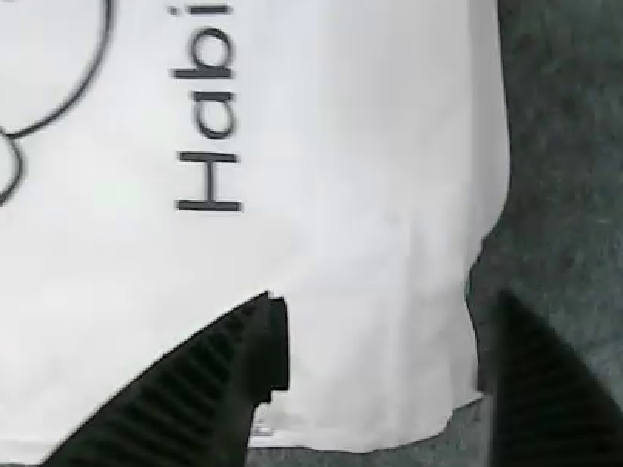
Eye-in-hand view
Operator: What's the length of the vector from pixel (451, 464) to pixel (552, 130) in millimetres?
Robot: 144
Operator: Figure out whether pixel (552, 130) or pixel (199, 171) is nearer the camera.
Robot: pixel (199, 171)
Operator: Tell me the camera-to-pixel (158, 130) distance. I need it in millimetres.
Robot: 234
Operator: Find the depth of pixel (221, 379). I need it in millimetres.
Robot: 110
